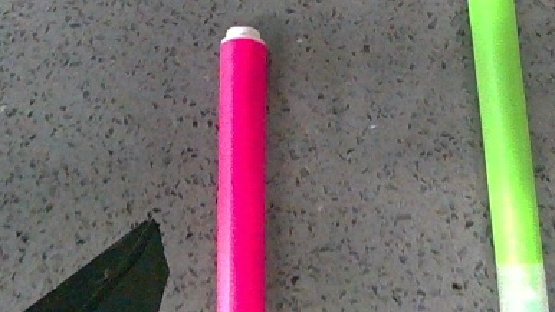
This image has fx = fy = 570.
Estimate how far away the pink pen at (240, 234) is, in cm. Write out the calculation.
Real size ≈ 1.5 cm
Endpoints: (217, 234), (265, 234)
Size in pixels = 265 - 217 = 48 px
Depth = focal length * real size / size in pixels = 570 * 1.5 / 48 = 17.8 cm
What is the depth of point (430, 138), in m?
0.195
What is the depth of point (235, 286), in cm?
17.5
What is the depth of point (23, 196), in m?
0.196
